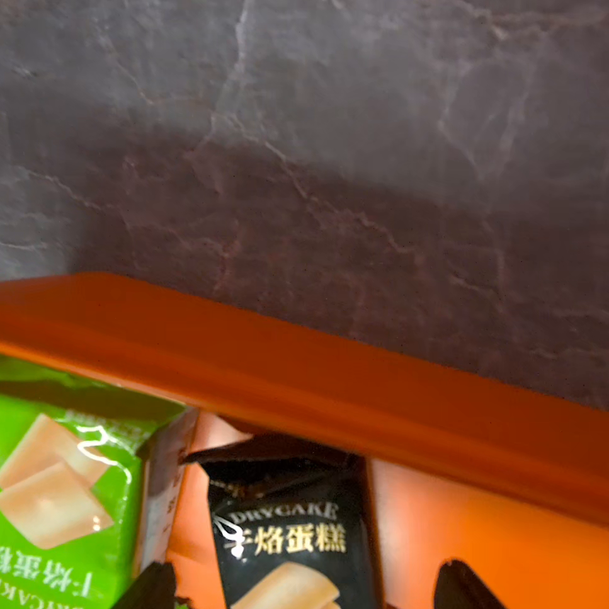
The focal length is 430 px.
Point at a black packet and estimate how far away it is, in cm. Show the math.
Pixel: (288, 494)
Edge pixels: (220, 573), (375, 543)
Size in the image = √((375 − 220)² + (573 − 543)²) = 158 px
Real size ≈ 4.3 cm
Depth = focal length × real size / size in the image = 430 × 4.3 / 158 = 11.7 cm
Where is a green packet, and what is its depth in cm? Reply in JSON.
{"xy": [74, 446], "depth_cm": 9.9}
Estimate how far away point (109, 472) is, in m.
0.10
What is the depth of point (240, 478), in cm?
11.2
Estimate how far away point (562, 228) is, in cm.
10.7
